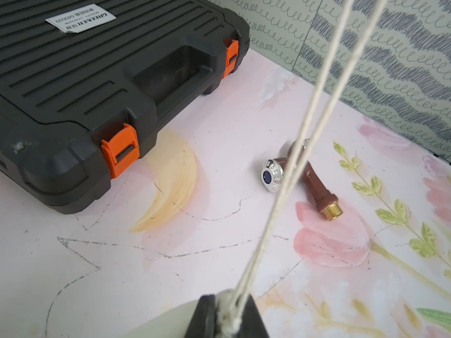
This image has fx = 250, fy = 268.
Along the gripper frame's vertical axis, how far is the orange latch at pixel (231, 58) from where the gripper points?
2.4 inches up

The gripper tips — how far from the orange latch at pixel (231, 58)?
About 13.7 inches

